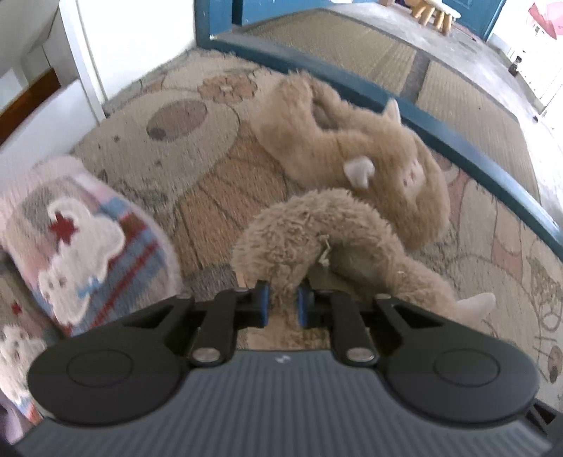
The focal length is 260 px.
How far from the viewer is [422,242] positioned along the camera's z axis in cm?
19.0

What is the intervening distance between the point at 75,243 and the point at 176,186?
125 mm

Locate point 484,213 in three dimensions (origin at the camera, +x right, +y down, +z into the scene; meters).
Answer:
(0.283, -0.005, 0.288)

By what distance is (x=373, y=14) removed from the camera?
0.849 m

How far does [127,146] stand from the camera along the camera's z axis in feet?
0.881

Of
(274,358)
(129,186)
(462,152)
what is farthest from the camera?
(462,152)

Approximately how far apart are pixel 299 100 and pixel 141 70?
1.021 ft

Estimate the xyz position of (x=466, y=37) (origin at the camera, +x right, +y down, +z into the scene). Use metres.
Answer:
(1.374, -1.344, 1.227)

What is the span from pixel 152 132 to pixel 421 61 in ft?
2.543

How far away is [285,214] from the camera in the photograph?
134 mm

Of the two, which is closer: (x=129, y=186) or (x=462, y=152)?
(x=129, y=186)

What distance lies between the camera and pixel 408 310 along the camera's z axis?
0.080m

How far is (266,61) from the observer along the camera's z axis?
0.371 m

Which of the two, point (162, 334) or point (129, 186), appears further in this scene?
point (129, 186)

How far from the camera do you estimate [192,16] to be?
13.55 inches

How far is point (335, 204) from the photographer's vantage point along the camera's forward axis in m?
0.133

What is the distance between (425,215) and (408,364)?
15.8 centimetres

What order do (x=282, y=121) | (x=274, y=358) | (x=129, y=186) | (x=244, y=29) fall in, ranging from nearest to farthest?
(x=274, y=358), (x=282, y=121), (x=129, y=186), (x=244, y=29)

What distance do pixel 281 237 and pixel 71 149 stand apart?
0.327 metres

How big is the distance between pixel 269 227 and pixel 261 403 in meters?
0.094

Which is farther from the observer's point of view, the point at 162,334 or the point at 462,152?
the point at 462,152

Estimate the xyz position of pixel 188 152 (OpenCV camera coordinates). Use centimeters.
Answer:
(-10.6, -7.2, 27.3)

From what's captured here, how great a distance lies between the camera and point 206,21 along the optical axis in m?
0.355
